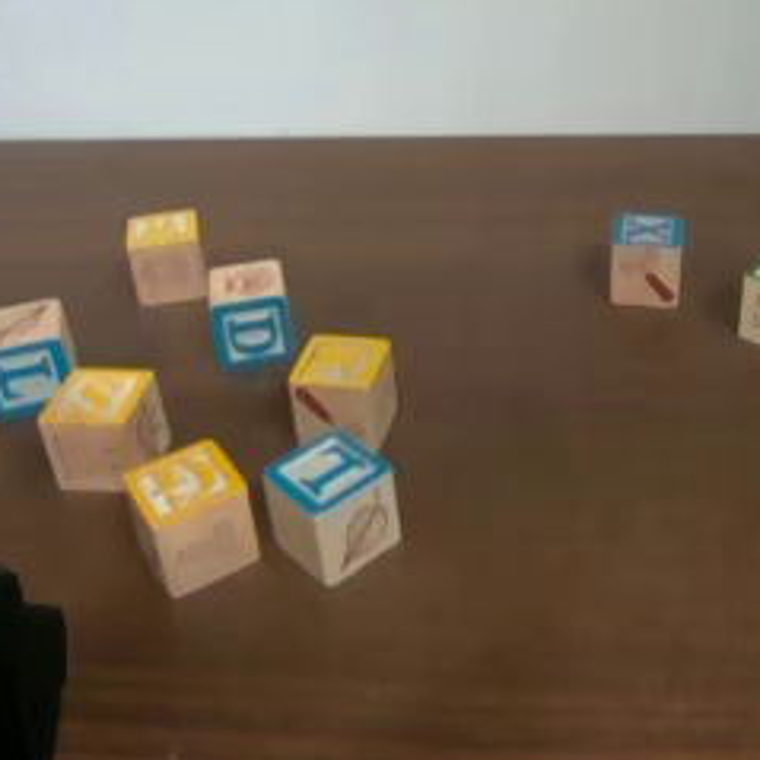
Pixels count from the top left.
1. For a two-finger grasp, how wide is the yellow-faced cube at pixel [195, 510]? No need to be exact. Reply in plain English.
Width-wise, the yellow-faced cube at pixel [195, 510] comes in at 3 centimetres.
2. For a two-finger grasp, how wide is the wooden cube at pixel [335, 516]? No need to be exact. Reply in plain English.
Width-wise, the wooden cube at pixel [335, 516] comes in at 4 centimetres.
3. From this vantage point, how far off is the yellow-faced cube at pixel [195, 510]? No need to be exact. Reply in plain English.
From where the picture was taken, the yellow-faced cube at pixel [195, 510] is about 31 centimetres away.
